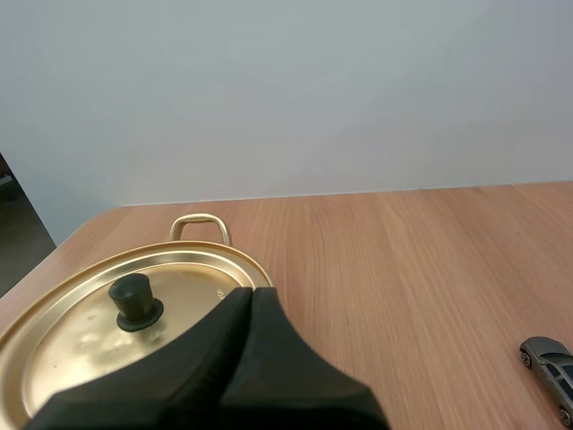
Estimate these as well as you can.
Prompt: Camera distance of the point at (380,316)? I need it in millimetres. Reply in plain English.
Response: In this image, the depth of the point at (380,316) is roughly 296 millimetres.

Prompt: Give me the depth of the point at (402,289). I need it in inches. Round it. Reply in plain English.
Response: The distance from the camera to the point at (402,289) is 13 inches.

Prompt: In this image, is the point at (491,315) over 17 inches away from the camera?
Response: nope

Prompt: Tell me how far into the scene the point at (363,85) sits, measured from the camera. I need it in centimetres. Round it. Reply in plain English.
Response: From where the picture was taken, the point at (363,85) is about 43 centimetres away.

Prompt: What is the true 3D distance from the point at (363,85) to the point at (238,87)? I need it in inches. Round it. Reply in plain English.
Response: The direct distance between the point at (363,85) and the point at (238,87) works out to 6 inches.

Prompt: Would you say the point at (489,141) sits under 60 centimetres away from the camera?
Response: yep

